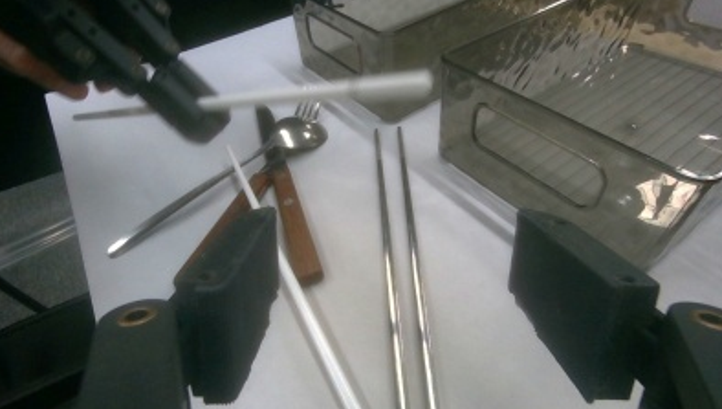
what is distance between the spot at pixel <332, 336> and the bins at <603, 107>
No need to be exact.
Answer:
A string stretched from the spot at pixel <332, 336> to the bins at <603, 107> would measure 28 centimeters.
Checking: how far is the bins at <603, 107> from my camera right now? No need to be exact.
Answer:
In camera coordinates, the bins at <603, 107> has a depth of 32 centimeters.
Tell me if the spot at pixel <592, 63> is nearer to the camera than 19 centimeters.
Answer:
no
